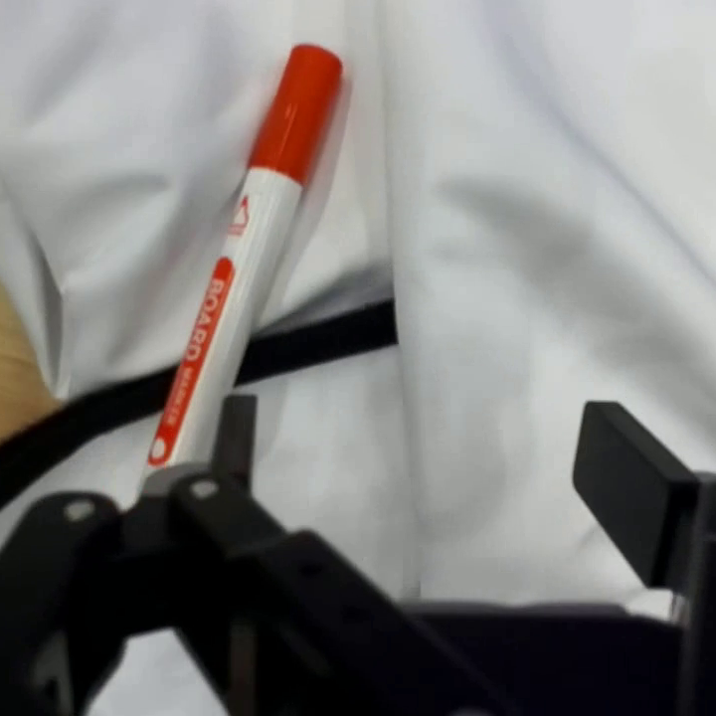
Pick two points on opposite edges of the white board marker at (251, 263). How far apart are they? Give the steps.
Physical span ~ 1.7 cm
Endpoints: (220, 253), (278, 273)
Span in pixels = sqrt((278 - 220)**2 + (273 - 253)**2) = 61 px
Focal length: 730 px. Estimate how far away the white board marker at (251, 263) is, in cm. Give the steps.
Distance from the camera = focal length * physical span / span in pixels = 730 * 1.7 / 61 = 20.3 cm
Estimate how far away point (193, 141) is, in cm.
20.2
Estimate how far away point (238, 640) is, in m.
0.097
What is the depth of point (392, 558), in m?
0.216
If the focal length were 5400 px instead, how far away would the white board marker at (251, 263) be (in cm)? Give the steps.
Distance from the camera = focal length * physical span / span in pixels = 5400 * 1.7 / 61 = 150.5 cm
